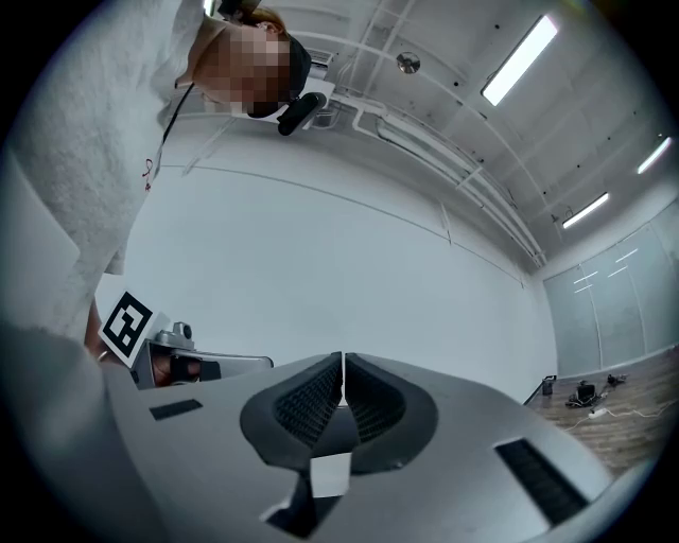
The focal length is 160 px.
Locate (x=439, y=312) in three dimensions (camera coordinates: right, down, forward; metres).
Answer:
(0.747, 0.289, 1.084)

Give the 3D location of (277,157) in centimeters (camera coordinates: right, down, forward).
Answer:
(-58.1, -106.6, 120.9)

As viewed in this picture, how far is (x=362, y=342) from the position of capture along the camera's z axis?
0.84 m

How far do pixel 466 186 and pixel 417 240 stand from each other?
3.257 feet

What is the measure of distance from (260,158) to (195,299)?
1.26 metres

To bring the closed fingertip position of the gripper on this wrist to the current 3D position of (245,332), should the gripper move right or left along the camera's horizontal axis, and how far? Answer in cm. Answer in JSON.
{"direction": "left", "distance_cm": 45.9}

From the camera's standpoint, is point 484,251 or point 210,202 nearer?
point 210,202

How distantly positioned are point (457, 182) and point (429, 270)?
3.680ft

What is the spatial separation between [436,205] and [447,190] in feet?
2.29

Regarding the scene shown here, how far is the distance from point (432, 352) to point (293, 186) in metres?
1.58

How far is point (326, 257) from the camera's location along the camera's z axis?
38.18 inches

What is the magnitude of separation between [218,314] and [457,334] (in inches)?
63.50

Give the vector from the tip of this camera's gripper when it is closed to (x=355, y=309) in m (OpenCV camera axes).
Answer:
(0.092, 0.148, 0.798)

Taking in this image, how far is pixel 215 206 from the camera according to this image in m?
0.87

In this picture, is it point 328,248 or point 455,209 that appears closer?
point 328,248

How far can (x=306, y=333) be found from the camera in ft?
2.55

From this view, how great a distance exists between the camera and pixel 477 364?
3.321 ft

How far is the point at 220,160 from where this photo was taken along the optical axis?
1.02 m

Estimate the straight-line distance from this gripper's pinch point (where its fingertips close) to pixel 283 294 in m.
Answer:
0.77

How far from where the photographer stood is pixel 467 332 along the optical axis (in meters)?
1.10

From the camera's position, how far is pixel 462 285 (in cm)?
128.3

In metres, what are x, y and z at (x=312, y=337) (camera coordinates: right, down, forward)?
(-0.147, 0.325, 0.777)

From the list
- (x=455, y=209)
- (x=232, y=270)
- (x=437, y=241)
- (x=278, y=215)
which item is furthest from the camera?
(x=455, y=209)

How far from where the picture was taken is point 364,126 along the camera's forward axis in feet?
3.86

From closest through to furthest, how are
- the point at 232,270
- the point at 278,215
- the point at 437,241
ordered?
the point at 232,270 → the point at 278,215 → the point at 437,241

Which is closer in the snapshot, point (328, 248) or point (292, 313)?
point (292, 313)

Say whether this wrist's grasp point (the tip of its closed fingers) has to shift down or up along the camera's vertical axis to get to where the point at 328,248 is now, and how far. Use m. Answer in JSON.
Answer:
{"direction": "up", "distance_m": 0.215}
